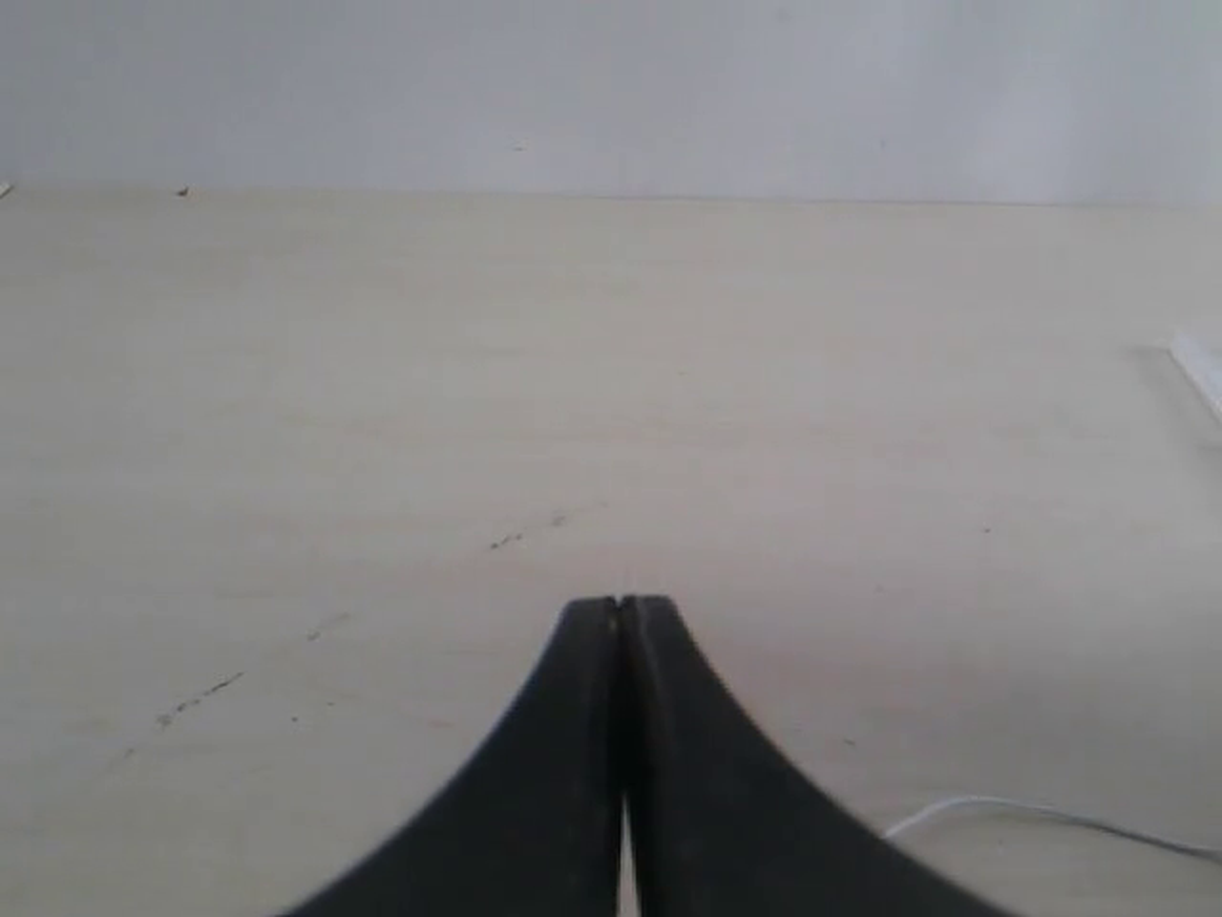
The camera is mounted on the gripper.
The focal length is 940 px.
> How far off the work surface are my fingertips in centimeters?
16.7 centimeters
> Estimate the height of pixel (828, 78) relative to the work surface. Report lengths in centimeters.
8.5 centimeters
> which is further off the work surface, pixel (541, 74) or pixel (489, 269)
Pixel (541, 74)
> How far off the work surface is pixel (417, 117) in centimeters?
5.6 centimeters
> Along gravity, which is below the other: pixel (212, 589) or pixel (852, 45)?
Pixel (212, 589)
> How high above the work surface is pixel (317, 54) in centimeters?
9.5 centimeters
